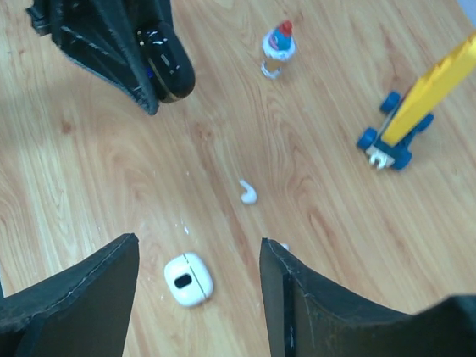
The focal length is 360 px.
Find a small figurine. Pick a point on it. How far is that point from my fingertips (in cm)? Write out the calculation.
Where the fingertips would meet: at (197, 245), depth ≈ 14.9 cm
Small figurine: at (279, 44), depth ≈ 42.9 cm
Ahead = object depth - fingertip depth = 42.9 - 14.9 = 28.0 cm
Right of the fingertips ≈ 8.6 cm
Down from the fingertips ≈ -20.4 cm
Total distance = sqrt(ahead^2 + right^2 + down^2) = sqrt(28.0^2 + 8.6^2 + (-20.4)^2) = 35.7 cm
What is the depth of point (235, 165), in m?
0.447
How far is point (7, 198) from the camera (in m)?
0.423
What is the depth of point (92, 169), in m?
0.438
